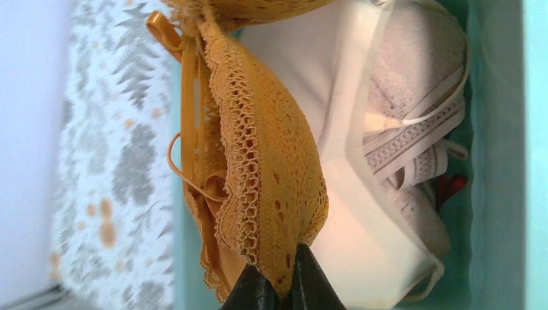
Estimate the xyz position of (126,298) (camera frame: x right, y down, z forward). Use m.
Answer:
(-0.223, 0.216, 0.465)

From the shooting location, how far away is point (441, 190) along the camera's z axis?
0.814 ft

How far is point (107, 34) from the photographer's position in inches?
18.71

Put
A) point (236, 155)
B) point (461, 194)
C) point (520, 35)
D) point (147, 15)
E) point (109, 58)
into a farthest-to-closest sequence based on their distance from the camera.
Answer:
point (109, 58)
point (147, 15)
point (461, 194)
point (520, 35)
point (236, 155)

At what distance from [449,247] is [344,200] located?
0.333 ft

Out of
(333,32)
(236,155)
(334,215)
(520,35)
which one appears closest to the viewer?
(236,155)

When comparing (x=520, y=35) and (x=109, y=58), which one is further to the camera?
(x=109, y=58)

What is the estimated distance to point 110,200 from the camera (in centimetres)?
47.8

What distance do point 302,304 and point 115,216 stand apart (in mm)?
487

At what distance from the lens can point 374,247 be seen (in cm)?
22.4

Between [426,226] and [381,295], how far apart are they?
6.3cm

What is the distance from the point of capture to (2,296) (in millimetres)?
513

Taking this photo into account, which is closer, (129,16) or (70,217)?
(129,16)

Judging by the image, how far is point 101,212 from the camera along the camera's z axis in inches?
19.22

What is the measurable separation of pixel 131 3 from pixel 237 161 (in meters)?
0.473

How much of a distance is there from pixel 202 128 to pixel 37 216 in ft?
1.840

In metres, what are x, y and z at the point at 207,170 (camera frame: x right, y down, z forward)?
(-0.030, 0.007, 0.142)

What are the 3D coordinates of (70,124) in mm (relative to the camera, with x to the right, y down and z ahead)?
(-348, -53, 522)

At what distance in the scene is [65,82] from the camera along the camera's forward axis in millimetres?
527

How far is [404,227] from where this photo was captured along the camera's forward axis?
0.220 m

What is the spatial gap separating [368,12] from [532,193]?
134 millimetres

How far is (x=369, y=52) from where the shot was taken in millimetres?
195
